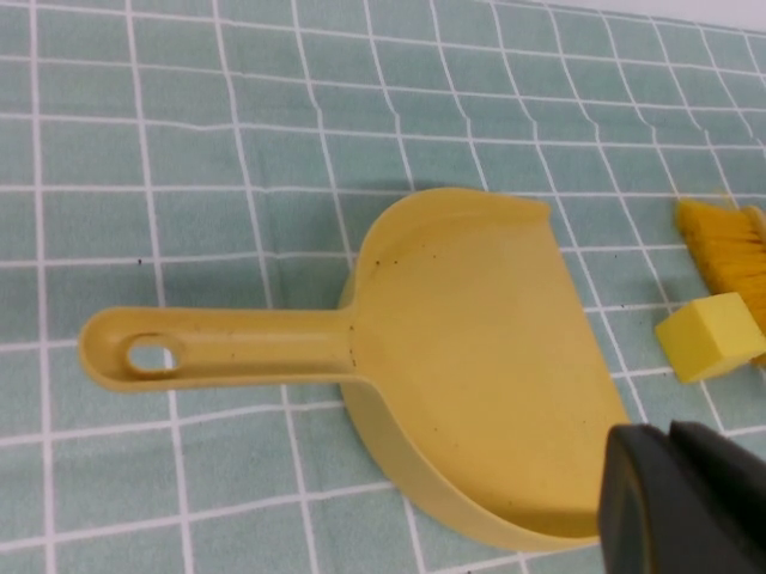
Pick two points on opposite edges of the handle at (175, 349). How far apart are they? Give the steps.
Actual size ≈ 11.5 cm
Edge pixels: (79, 349), (350, 349)
Apparent size = 350 − 79 = 271 px
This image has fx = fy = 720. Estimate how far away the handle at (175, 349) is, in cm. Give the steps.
Distance = focal length × actual size / apparent size = 720 × 11.5 / 271 = 30.6 cm
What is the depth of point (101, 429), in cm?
32.8
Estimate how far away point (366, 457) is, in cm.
36.3
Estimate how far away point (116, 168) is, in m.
0.40
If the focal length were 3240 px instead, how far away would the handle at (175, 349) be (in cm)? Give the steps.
Distance = focal length × actual size / apparent size = 3240 × 11.5 / 271 = 137.5 cm
